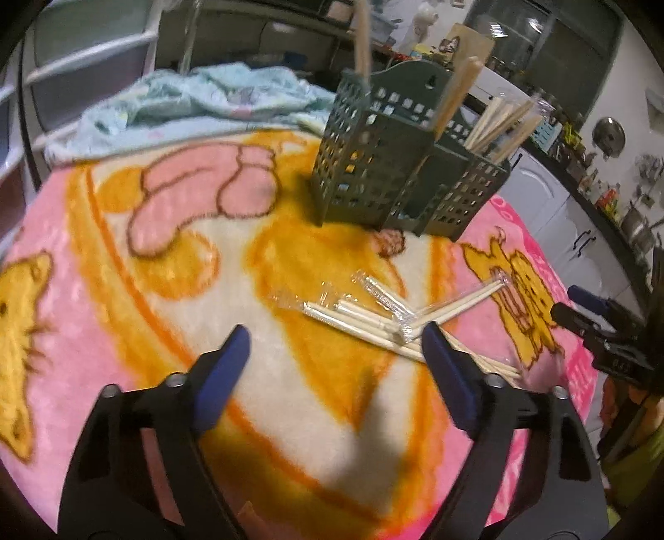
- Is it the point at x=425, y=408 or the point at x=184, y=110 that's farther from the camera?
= point at x=184, y=110
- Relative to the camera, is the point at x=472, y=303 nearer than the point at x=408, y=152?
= no
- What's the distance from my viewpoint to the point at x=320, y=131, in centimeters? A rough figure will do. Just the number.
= 32
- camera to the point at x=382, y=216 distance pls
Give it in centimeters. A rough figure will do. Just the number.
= 23
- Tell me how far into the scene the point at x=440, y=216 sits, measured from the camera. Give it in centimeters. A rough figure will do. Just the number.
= 24
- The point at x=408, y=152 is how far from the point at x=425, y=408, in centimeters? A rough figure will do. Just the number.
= 18
